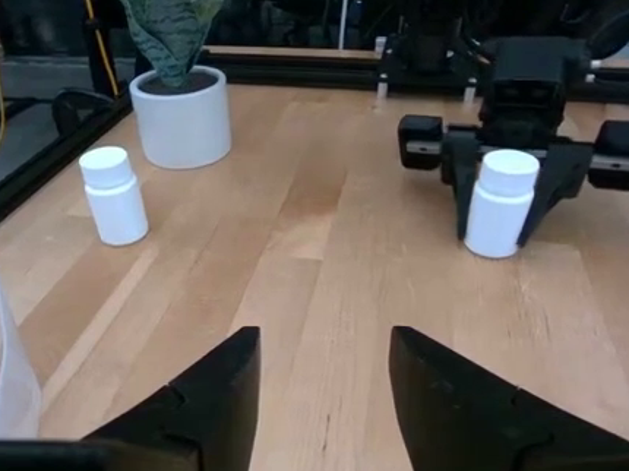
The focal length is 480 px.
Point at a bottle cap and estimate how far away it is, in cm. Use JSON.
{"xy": [509, 168], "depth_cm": 30.9}
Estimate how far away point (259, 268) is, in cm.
35.0
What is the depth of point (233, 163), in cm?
47.4
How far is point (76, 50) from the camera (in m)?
3.24
